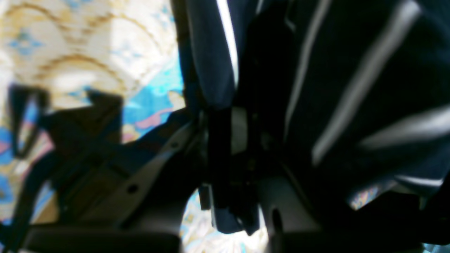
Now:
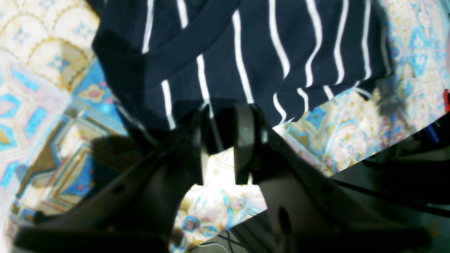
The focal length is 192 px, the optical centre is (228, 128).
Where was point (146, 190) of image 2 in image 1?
on the gripper
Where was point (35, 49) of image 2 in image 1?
[50, 69]
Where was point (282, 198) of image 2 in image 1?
on the gripper
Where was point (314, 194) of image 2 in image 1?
on the gripper
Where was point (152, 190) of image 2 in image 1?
on the gripper
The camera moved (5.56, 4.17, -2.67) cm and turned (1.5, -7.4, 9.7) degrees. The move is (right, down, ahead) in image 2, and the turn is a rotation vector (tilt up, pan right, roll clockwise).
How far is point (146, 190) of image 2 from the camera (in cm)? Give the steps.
In image 1: it moves with the camera, so can't triangulate
Depth by eye ≈ 6.4 cm
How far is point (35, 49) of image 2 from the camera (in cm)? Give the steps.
In image 1: (50, 69)
Lens distortion: too large to triangulate
Depth by eye ≈ 12.8 cm
